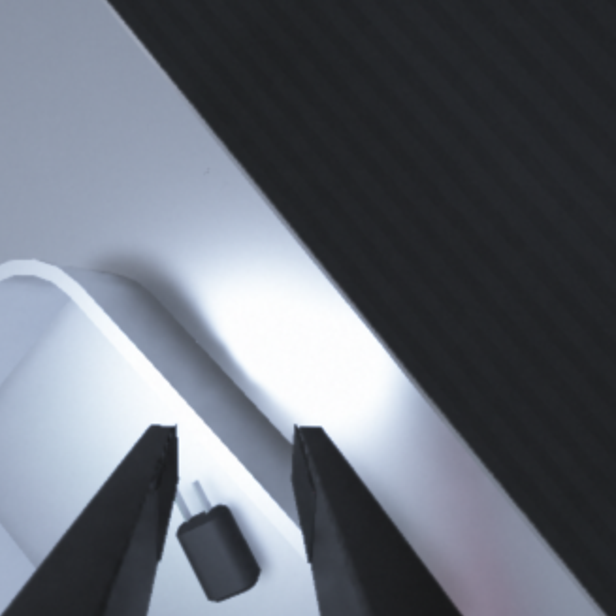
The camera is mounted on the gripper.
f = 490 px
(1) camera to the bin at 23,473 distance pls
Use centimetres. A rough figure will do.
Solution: Its depth is about 27 centimetres.
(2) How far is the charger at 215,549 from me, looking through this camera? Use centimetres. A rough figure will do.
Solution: The charger at 215,549 sits about 22 centimetres away.
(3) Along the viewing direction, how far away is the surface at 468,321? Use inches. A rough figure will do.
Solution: Estimated at 45 inches.
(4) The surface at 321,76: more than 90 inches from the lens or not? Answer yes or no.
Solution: no
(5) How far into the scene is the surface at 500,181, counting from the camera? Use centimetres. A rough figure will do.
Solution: I'd estimate 114 centimetres.
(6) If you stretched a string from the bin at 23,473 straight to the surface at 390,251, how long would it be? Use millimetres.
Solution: Roughly 995 millimetres in a straight line.
